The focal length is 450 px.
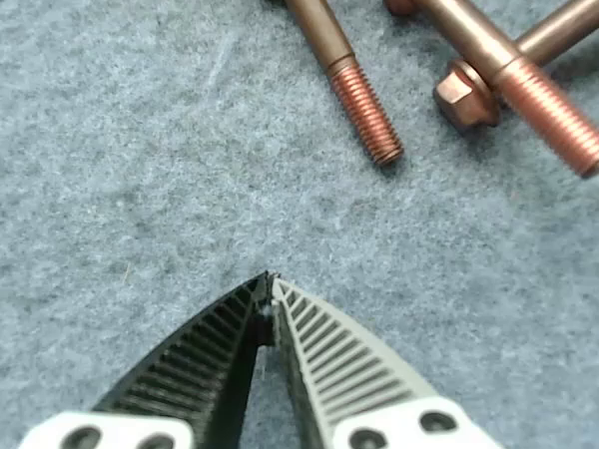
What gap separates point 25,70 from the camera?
138mm

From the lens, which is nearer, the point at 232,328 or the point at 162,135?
the point at 232,328

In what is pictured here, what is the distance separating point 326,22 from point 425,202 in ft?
0.181

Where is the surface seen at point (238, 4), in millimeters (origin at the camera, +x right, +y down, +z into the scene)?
(-18, -64, 131)

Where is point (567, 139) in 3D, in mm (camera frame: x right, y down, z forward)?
(55, -18, 94)

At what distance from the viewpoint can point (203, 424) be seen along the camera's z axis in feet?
0.260

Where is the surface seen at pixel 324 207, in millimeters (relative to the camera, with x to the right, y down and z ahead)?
(7, -5, 126)

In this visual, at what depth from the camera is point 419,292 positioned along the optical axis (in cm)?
12.2

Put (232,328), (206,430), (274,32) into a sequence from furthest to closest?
(274,32) > (232,328) > (206,430)

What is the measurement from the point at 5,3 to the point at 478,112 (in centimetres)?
14.6

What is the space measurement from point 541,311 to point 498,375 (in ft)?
0.066

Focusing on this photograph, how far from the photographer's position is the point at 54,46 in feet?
0.450

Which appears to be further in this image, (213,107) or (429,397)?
(213,107)

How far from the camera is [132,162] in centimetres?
13.3

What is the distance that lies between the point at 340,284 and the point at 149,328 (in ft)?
0.186

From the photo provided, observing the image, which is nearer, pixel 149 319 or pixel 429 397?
pixel 429 397

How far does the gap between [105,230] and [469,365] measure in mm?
109

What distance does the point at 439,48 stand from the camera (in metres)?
0.124

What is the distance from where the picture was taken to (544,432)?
0.118 meters

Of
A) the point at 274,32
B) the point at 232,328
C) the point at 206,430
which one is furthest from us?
the point at 274,32

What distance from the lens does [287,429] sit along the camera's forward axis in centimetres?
12.5

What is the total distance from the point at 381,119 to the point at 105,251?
8.8 centimetres

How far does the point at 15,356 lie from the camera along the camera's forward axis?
5.28 inches
